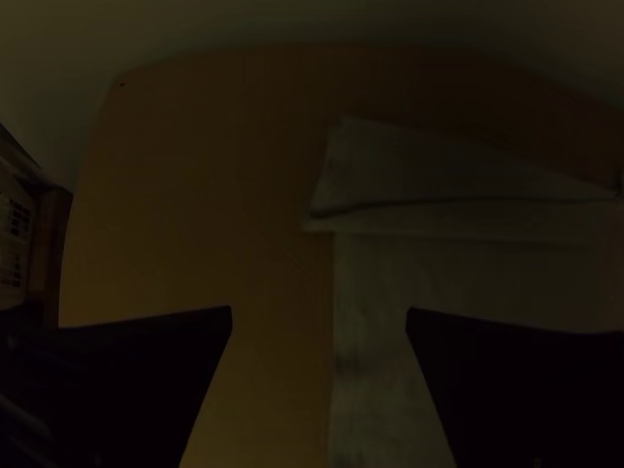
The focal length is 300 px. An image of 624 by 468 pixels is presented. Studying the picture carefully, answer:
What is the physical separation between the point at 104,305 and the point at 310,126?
0.875ft

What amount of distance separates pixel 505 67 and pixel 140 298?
1.798ft

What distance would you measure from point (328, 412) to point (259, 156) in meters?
0.231

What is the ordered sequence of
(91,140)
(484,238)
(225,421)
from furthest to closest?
(91,140) > (484,238) > (225,421)

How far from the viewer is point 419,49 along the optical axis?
0.327 metres

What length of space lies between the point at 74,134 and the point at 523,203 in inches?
28.41

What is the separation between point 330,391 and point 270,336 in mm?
64

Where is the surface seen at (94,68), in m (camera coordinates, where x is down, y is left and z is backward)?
(-0.249, 0.327, -0.305)

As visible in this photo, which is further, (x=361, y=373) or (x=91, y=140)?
(x=91, y=140)

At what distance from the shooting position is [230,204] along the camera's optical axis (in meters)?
0.258

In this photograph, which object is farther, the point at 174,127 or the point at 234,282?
the point at 174,127

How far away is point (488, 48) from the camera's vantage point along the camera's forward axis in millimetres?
330

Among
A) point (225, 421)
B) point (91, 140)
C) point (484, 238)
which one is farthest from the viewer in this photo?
point (91, 140)

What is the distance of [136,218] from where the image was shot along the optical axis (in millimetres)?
255

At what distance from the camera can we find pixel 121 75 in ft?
1.052

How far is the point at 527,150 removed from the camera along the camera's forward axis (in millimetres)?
281

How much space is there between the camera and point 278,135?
11.00 inches

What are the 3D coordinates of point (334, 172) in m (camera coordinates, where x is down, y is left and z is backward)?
(-0.056, -0.020, -0.266)

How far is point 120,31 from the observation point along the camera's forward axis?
265 mm

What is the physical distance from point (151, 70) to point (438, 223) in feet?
1.306

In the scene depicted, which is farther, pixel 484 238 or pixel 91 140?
pixel 91 140

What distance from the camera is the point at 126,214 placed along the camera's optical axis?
0.842 feet

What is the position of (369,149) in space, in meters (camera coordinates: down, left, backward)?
(-0.080, -0.054, -0.271)
